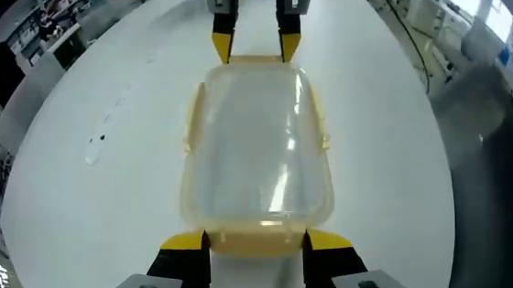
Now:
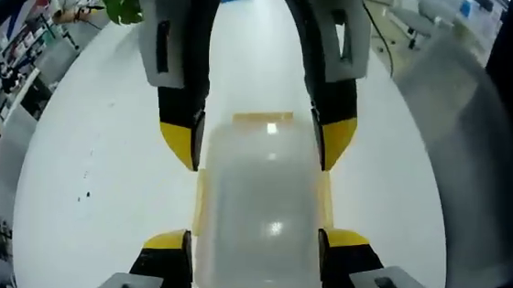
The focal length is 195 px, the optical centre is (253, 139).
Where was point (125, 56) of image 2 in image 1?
[172, 24]
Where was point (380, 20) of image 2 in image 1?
[424, 52]
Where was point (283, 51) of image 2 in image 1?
[329, 48]
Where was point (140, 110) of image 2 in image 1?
[178, 71]
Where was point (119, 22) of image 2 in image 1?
out of view
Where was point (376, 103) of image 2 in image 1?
[410, 114]
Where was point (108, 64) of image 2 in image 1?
[153, 28]
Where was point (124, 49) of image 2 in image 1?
[171, 18]
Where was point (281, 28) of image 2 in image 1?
[330, 28]
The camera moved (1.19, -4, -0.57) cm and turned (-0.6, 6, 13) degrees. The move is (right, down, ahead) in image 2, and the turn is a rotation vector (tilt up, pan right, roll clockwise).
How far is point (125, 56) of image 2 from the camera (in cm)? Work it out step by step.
In image 1: (172, 24)
Lens distortion: too large to triangulate
Depth by eye ≈ 46.2 cm
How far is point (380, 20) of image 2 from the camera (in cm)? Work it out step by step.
In image 1: (424, 52)
Lens distortion: too large to triangulate
Depth by eye ≈ 191.6 cm
